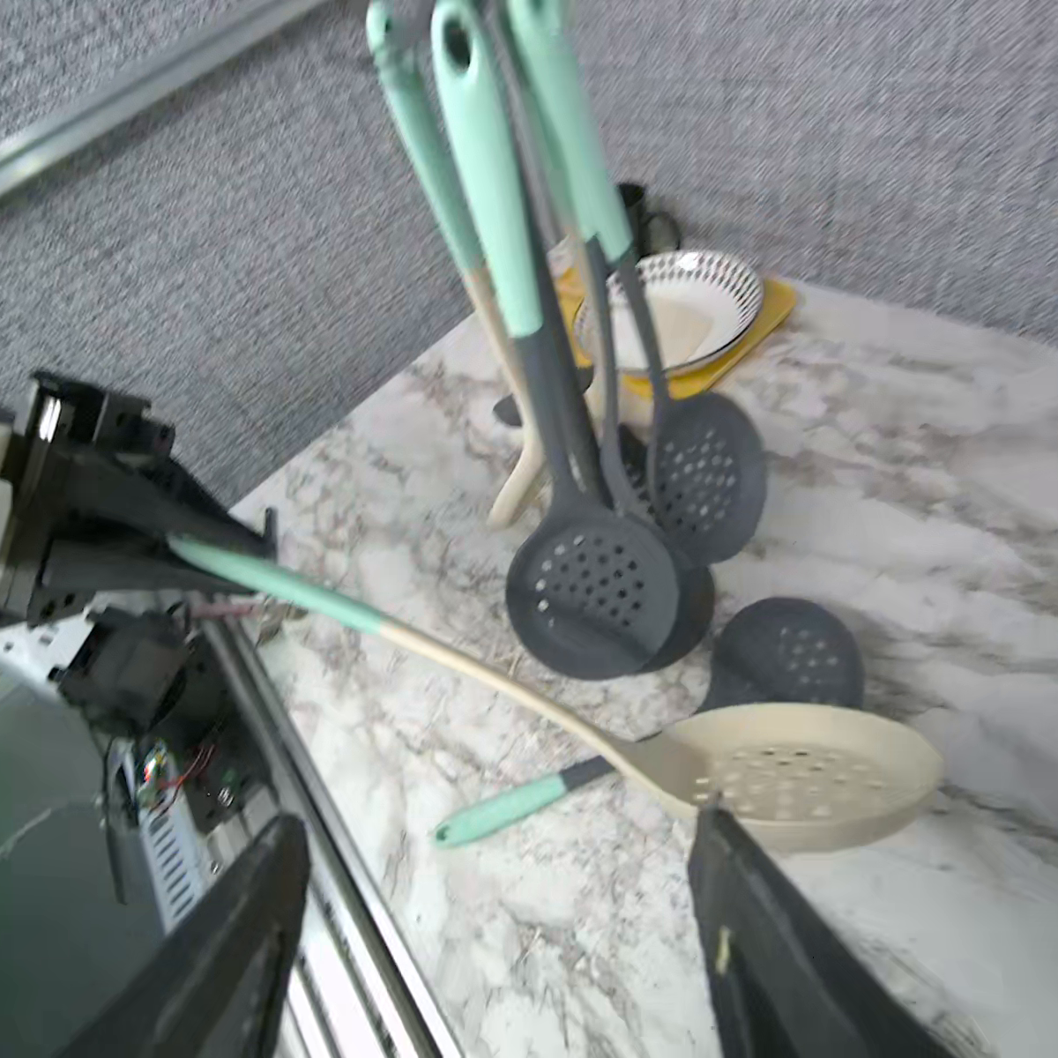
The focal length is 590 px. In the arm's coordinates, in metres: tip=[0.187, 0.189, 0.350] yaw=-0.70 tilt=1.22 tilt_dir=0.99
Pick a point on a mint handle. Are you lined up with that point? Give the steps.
Mint handle: pixel (517, 802)
Spot straight below the gripper: (681, 1024)
Gap right in the image ≈ -0.095 m
Gap up in the image ≈ 0.119 m
Image right, in the arm's axes = (cos(yaw), sin(yaw)) = (cos(-0.70), sin(-0.70)) = (0.765, -0.644)
Image up, in the arm's axes = (-sin(yaw), cos(yaw)) = (0.644, 0.765)
Move = gap right · image right + gap up · image up = -0.095 · (0.765, -0.644) + 0.119 · (0.644, 0.765) = (0.004, 0.152) m
Goal = tip + move = (0.187, 0.189) + (0.004, 0.152) = (0.191, 0.341) m
Length of the move = √(0.004² + 0.152²) = 0.152 m
Lined up (within 0.02 m)? 0.152 ≥ 0.02, so no
